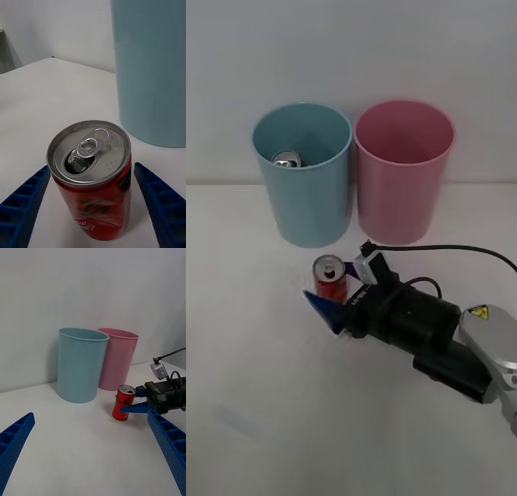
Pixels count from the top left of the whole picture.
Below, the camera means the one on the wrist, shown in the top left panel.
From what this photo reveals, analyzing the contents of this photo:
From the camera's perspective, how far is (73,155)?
0.308 ft

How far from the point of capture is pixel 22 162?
0.754 feet

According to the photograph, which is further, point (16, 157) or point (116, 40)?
point (16, 157)

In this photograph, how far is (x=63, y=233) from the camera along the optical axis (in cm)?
14.9

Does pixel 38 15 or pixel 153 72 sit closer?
pixel 153 72

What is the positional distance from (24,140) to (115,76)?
29.1 centimetres

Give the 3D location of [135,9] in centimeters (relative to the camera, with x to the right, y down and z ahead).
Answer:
(3.9, -10.2, 13.3)

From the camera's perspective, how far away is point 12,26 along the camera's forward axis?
92.3cm

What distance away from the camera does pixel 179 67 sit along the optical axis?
14.1cm

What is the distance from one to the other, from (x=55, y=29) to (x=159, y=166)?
61.7 centimetres

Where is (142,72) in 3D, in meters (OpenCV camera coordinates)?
(0.055, -0.056, 0.163)

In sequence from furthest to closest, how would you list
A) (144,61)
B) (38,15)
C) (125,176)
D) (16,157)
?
1. (38,15)
2. (16,157)
3. (144,61)
4. (125,176)

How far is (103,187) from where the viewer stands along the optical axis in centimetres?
8.1

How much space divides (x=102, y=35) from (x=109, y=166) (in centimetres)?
43.6

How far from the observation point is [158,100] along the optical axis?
0.558 feet

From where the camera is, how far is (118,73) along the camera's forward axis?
20.7 cm

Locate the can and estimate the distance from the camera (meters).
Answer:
[93, 186], 0.078 meters

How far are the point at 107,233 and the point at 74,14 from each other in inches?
21.63
